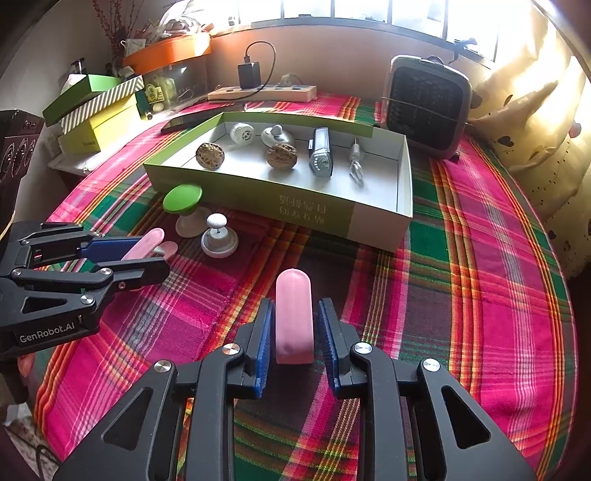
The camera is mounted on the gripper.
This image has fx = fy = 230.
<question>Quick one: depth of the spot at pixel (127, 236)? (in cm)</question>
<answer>approximately 17.1 cm</answer>
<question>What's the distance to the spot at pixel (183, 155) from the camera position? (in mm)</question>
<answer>approximately 229 mm</answer>
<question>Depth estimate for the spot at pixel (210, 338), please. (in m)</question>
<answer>approximately 0.117 m</answer>
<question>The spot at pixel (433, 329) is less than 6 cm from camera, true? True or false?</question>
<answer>false</answer>
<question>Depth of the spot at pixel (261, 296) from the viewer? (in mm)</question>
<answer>approximately 135 mm</answer>
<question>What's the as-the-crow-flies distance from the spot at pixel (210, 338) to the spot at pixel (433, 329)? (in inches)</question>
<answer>approximately 5.3 in</answer>
